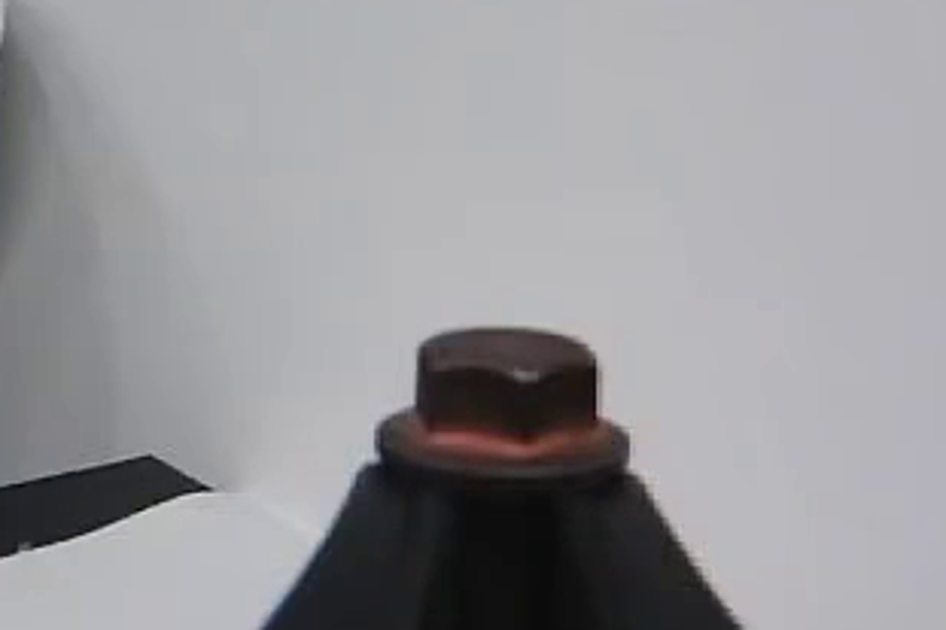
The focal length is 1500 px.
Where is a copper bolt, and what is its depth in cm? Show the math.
Pixel: (500, 409)
Edge pixels: (501, 330), (501, 479)
Apparent size = 479 - 330 = 149 px
True size ≈ 1.2 cm
Depth = focal length * true size / apparent size = 1500 * 1.2 / 149 = 12.1 cm
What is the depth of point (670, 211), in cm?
68.4
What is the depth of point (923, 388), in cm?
62.8
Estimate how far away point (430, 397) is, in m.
0.113
